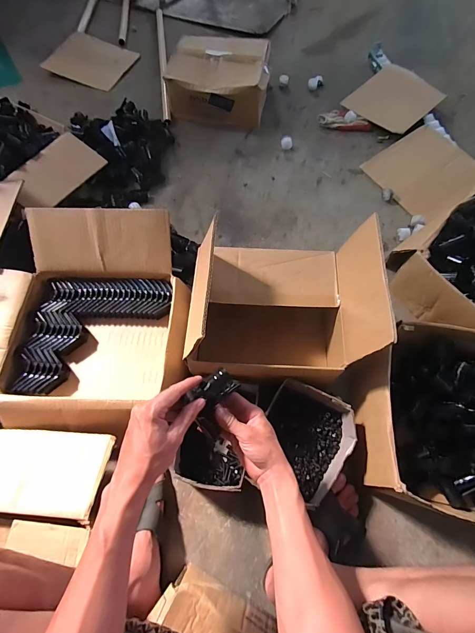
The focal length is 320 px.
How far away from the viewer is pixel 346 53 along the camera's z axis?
4.185 ft

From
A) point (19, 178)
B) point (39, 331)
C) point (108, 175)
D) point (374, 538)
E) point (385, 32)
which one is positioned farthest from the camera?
point (385, 32)

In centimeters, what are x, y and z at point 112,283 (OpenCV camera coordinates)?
(-28.5, -7.7, 73.1)

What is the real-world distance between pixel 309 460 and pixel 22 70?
5.592 feet

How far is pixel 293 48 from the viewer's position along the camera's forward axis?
1318mm

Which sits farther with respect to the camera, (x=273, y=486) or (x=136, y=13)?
(x=136, y=13)

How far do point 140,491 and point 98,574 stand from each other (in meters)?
0.079

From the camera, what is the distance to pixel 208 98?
1055mm

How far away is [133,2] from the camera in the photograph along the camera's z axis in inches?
57.70

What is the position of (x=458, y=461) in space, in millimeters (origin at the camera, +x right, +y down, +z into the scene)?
(417, 274, 602)

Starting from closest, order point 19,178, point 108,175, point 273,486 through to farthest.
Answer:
point 273,486 < point 19,178 < point 108,175

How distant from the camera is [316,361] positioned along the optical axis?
2.498 feet

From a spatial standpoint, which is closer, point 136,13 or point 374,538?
point 374,538

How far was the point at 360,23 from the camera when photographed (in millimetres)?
1374

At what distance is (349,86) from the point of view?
3.895 feet

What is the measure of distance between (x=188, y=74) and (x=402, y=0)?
1.166 metres

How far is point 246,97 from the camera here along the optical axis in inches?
40.68

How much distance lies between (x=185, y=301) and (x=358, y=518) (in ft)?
1.783

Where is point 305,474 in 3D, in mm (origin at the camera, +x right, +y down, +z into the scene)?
(135, 315, 636)

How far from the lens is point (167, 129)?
1087 mm

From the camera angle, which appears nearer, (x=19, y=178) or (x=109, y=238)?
(x=109, y=238)

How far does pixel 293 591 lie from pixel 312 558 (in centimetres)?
3.9

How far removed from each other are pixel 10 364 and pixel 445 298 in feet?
3.069
